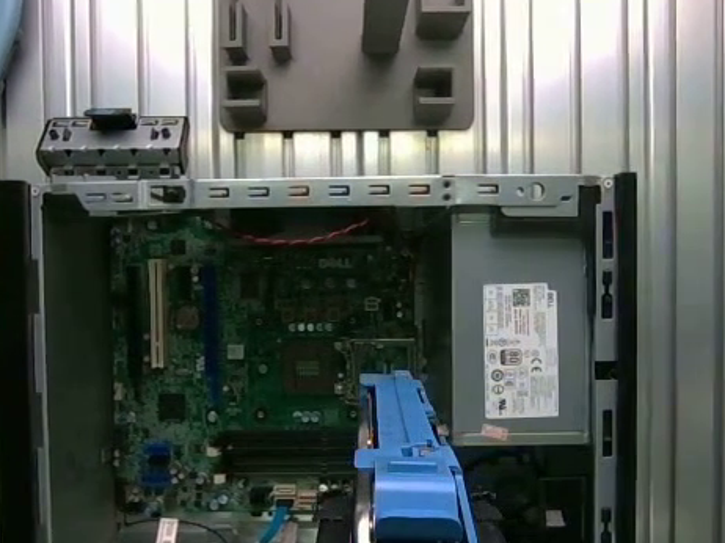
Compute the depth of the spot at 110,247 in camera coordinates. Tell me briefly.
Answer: The camera is separated from the spot at 110,247 by 493 mm.
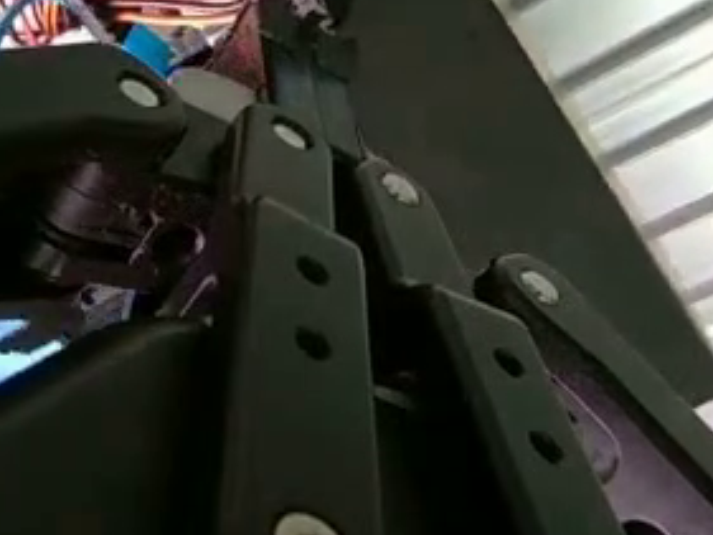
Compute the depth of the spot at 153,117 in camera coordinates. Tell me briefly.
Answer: The camera is separated from the spot at 153,117 by 110 mm.
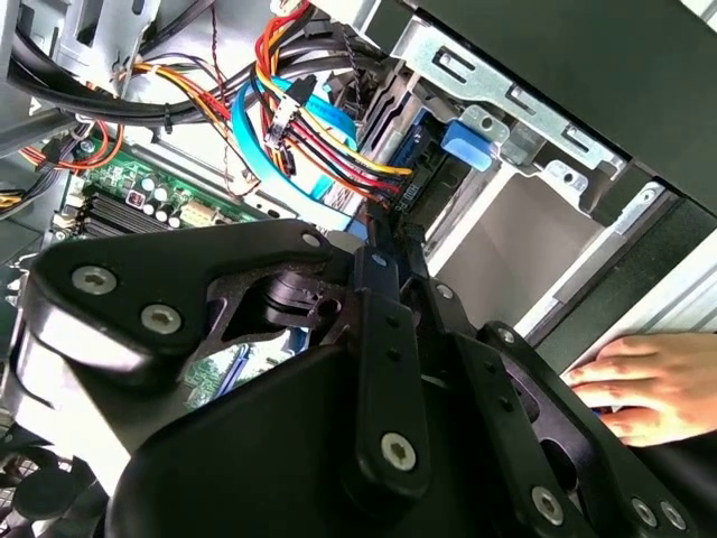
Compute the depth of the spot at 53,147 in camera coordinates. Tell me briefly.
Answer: The camera is separated from the spot at 53,147 by 246 mm.
